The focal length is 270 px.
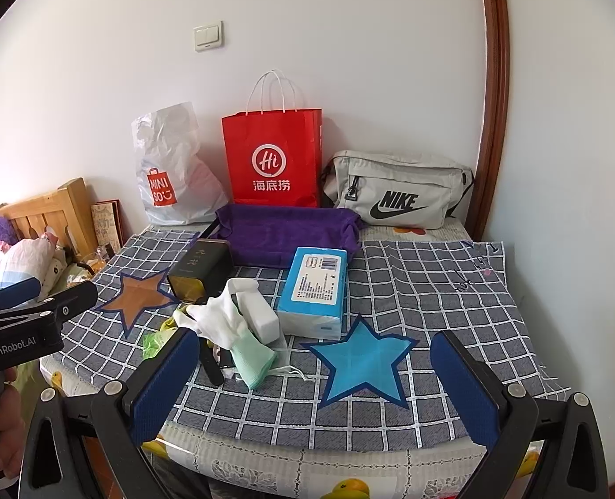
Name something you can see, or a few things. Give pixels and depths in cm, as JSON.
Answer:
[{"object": "white block", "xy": [257, 309], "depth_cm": 35.7}]

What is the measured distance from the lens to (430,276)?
49.9 centimetres

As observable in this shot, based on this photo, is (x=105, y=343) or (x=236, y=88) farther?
(x=236, y=88)

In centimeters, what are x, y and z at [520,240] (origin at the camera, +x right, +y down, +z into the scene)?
(54.1, -2.5, 53.6)

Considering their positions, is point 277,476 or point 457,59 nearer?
point 277,476

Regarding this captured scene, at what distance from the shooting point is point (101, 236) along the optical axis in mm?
894

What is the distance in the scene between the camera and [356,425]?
0.882 ft

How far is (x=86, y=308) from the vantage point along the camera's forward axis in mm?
136

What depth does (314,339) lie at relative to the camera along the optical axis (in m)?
0.388

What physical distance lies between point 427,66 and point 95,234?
1.335m

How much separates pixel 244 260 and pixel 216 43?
610 mm

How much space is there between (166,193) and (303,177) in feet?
1.147

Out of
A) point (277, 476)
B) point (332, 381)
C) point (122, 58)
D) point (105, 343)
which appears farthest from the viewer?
point (122, 58)

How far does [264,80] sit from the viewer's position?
630 mm

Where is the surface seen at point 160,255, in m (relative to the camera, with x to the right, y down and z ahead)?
(-0.350, 0.013, 0.584)

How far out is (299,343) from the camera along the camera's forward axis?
38.3cm

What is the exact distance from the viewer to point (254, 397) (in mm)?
309

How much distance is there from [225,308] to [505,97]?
0.831m
